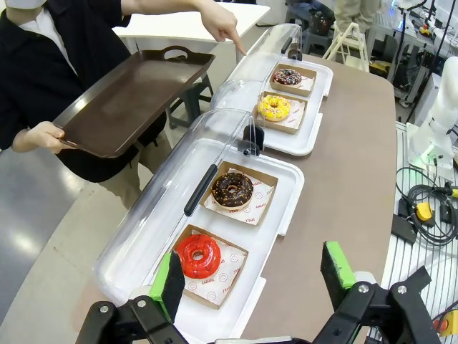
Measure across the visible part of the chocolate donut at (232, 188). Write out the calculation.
Real size ≈ 9.5 cm
Opposite edges: (221, 206), (243, 174)
Apparent size = √((243 − 221)² + (206 − 174)²) = 39 px
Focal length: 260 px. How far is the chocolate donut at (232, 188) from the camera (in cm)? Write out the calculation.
Distance = focal length × real size / apparent size = 260 × 9.5 / 39 = 63.3 cm
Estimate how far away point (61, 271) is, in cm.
136.7
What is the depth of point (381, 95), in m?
0.877
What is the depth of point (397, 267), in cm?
64.3
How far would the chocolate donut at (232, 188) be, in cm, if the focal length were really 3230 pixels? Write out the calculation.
Distance = focal length × real size / apparent size = 3230 × 9.5 / 39 = 786.8 cm
